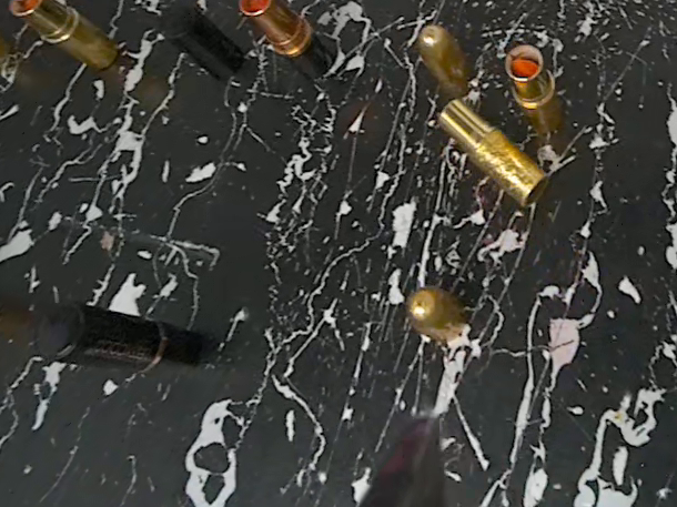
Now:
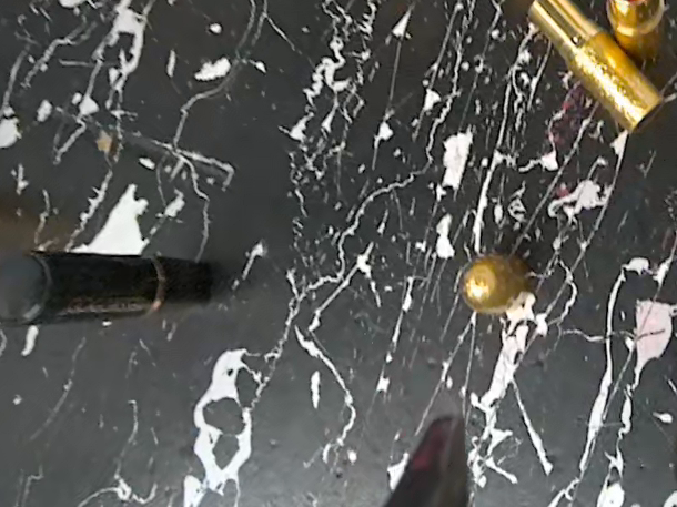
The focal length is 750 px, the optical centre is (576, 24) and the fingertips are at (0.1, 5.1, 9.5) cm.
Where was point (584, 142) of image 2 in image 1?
[504, 200]
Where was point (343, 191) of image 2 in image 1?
[311, 259]
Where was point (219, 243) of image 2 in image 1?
[206, 314]
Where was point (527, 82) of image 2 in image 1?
[458, 158]
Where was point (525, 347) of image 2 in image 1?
[463, 368]
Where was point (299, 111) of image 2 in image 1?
[273, 199]
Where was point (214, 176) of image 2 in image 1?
[203, 259]
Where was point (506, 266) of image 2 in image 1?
[446, 297]
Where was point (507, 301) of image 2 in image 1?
[448, 326]
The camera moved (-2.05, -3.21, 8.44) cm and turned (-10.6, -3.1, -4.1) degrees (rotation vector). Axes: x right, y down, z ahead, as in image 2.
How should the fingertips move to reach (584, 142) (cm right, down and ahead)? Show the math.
In image 1: (504, 200)
Lens distortion: small, but non-square pixels can throw off triangulation
Estimated depth ≈ 28.0 cm
Right of the camera ≈ 0.3 cm
Down from the camera ≈ 4.1 cm
From the fingertips = (right, down, depth) - fingertips = (0.3, 4.1, 28.0) - (0.1, 5.1, 9.5) = (0.2, -1.0, 18.5) cm
Between the fingers? no
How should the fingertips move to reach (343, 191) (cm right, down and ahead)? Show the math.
In image 1: (311, 259)
Lens distortion: small, but non-square pixels can throw off triangulation
Estimated depth ≈ 28.8 cm
Right of the camera ≈ -8.9 cm
Down from the camera ≈ 6.0 cm
From the fingertips = (right, down, depth) - fingertips = (-8.9, 6.0, 28.8) - (0.1, 5.1, 9.5) = (-9.0, 0.9, 19.3) cm
Between the fingers? no
